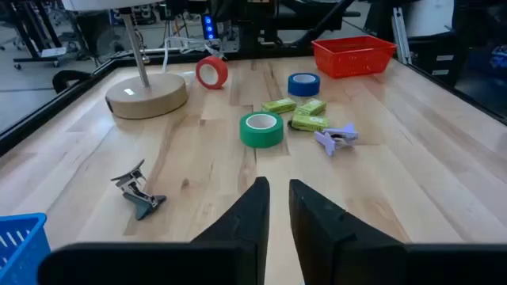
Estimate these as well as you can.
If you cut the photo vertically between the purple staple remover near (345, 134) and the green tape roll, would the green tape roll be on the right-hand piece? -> No
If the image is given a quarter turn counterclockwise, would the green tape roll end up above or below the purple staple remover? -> Below
